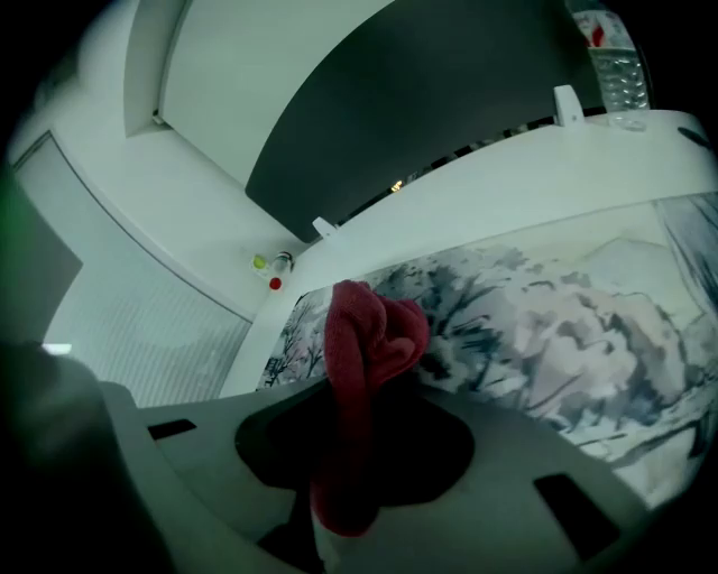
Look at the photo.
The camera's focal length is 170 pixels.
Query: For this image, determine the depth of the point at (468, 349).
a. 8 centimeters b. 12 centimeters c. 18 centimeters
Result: a.
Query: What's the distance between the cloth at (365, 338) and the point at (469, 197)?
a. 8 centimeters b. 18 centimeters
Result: b.
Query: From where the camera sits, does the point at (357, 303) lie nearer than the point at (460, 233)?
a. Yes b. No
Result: a.
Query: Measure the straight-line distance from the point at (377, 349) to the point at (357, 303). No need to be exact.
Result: 3 centimeters
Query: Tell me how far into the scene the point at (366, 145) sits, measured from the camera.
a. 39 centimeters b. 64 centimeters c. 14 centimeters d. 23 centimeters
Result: d.
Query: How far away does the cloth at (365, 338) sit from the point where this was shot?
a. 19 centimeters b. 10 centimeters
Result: b.
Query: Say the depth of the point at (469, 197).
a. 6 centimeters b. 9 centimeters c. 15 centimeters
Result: c.
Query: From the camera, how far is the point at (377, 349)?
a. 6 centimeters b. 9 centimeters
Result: b.
